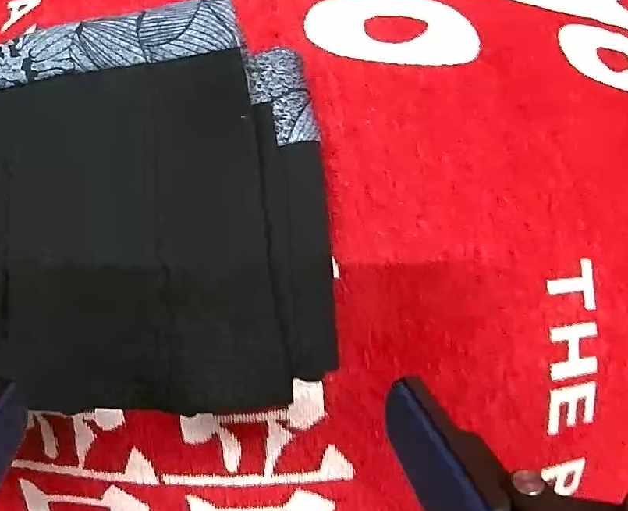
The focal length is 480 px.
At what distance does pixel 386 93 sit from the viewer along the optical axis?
28.3 cm

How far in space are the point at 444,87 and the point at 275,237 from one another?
0.165 m

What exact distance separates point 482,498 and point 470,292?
203 millimetres

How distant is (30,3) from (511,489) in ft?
1.292

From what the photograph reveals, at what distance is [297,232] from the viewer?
8.47 inches

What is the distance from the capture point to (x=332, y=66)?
0.283 m

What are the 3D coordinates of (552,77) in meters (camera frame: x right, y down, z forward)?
(0.182, -0.125, 0.307)

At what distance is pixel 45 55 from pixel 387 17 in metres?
0.217

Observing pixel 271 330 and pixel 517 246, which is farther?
pixel 517 246

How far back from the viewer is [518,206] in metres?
0.283

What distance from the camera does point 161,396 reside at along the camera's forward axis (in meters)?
0.185

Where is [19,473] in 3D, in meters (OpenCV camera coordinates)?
(-0.175, 0.139, 0.235)

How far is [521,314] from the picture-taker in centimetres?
27.4

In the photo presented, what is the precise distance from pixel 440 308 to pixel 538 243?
0.265 ft

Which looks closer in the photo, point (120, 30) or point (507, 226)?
point (120, 30)

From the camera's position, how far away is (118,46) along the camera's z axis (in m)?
0.198

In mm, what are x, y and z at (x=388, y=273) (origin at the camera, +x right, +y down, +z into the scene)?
(42, 10, 267)

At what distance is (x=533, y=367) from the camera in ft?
0.891

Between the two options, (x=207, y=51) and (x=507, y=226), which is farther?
(x=507, y=226)

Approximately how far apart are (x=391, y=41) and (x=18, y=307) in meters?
0.268

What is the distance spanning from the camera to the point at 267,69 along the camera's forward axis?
22.9 centimetres
